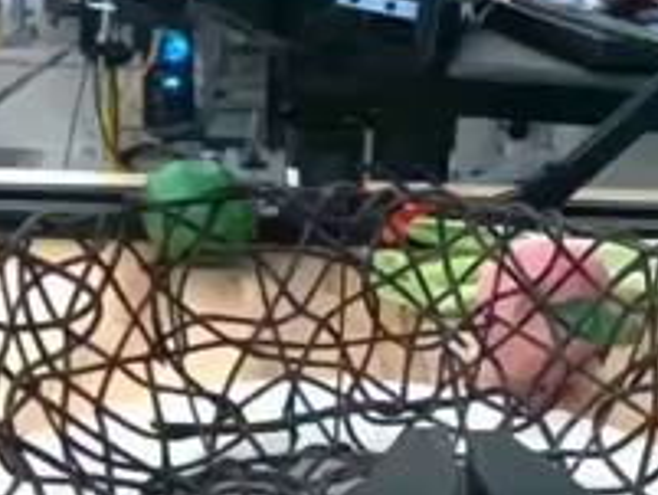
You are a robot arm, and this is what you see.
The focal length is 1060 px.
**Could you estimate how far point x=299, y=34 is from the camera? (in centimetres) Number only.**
55.6

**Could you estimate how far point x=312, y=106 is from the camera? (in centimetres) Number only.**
71.8

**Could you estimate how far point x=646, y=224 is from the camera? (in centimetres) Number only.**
82.4

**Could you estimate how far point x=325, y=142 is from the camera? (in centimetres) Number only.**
73.1

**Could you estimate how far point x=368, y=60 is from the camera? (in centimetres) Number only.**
57.4

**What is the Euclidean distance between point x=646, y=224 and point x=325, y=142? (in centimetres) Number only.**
27.3

